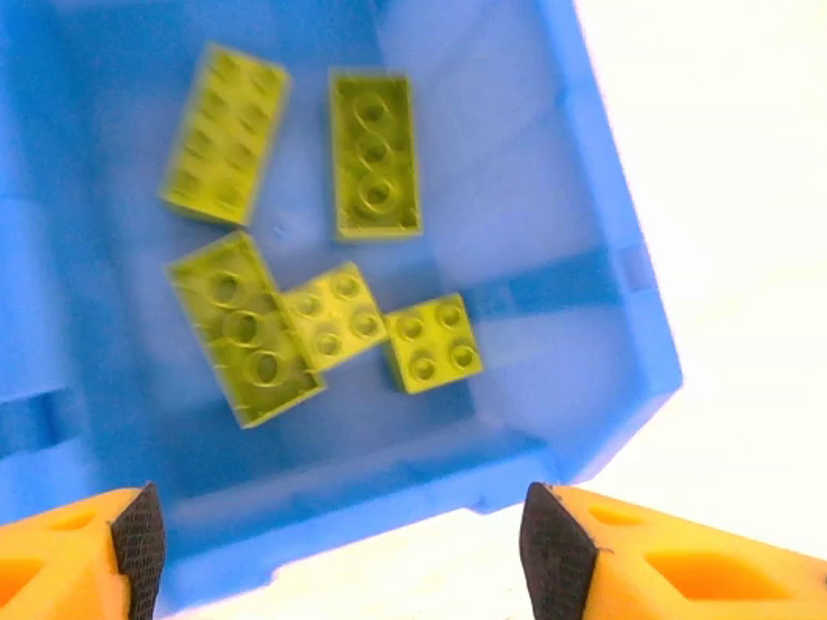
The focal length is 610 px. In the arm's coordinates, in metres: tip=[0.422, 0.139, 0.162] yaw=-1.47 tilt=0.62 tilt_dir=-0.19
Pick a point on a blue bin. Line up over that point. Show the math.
Blue bin: at (605, 271)
Where the gripper would land: (265, 430)
Gap right in the image ≈ 0.080 m
Gap up in the image ≈ 0.046 m
Image right, in the arm's axes = (cos(yaw), sin(yaw)) = (cos(-1.47), sin(-1.47)) = (0.101, -0.995)
Image up, in the arm's axes = (-sin(yaw), cos(yaw)) = (0.995, 0.101)
Move = gap right × image right + gap up × image up = 0.080 × (0.101, -0.995) + 0.046 × (0.995, 0.101) = (0.054, -0.075) m
Goal = tip + move = (0.422, 0.139) + (0.054, -0.075) = (0.476, 0.064) m
Distance to move = √(0.054² + (-0.075)²) = 0.092 m
Lined up to begin with (within 0.02 m)? 0.092 ≥ 0.02, so no
